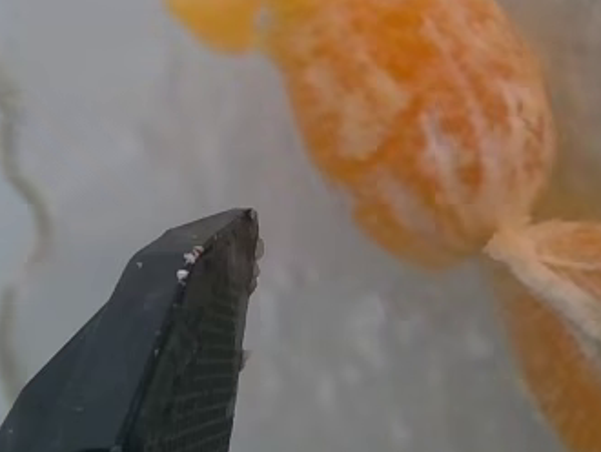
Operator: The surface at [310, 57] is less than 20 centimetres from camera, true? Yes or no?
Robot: yes
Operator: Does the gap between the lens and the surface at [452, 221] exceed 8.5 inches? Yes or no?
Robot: no
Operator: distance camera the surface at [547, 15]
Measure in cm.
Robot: 13.0 centimetres
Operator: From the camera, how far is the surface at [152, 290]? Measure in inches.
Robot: 2.9 inches
